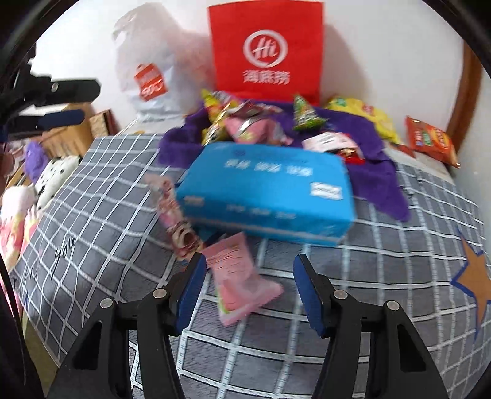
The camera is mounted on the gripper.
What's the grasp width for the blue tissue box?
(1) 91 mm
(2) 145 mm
1
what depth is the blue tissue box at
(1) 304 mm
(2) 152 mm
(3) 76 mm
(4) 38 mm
2
